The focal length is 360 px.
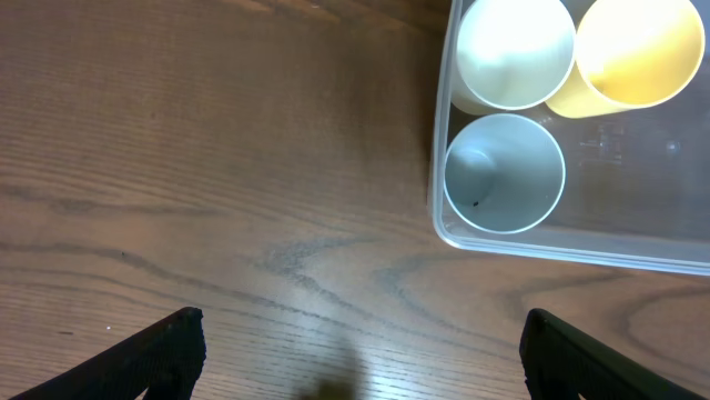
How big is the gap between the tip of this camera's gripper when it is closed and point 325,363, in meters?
0.253

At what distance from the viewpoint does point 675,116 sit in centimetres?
30.5

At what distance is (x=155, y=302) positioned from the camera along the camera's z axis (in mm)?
322

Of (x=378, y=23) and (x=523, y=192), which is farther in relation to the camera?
(x=378, y=23)

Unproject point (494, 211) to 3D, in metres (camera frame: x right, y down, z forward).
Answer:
(0.113, 0.009, 0.297)

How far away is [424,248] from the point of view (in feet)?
1.035

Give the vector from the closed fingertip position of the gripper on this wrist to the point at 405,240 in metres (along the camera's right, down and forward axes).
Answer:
(0.043, 0.001, 0.220)

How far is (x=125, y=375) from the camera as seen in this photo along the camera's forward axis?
68 millimetres

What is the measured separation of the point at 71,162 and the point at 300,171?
20.7cm

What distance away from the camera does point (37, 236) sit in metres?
0.322

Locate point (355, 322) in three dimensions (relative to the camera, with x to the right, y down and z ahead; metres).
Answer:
(-0.002, 0.108, 0.319)

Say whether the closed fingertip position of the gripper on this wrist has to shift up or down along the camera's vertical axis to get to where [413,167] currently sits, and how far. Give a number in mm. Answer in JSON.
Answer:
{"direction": "up", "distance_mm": 63}

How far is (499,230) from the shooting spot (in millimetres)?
231

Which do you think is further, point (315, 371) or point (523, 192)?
point (315, 371)

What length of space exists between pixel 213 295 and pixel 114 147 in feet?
0.520

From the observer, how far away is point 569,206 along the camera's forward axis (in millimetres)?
310

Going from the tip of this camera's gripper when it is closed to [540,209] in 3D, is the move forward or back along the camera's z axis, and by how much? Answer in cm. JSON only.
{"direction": "forward", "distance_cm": 15.2}

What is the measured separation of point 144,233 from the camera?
0.320 m

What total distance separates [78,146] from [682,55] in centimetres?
46.9

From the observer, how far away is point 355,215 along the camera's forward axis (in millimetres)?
316

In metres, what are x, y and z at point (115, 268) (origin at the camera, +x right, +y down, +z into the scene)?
(-0.217, 0.061, 0.322)

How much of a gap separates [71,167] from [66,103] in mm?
57

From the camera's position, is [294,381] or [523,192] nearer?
[523,192]

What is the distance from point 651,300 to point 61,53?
1.853 ft

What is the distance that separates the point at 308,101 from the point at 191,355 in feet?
0.839
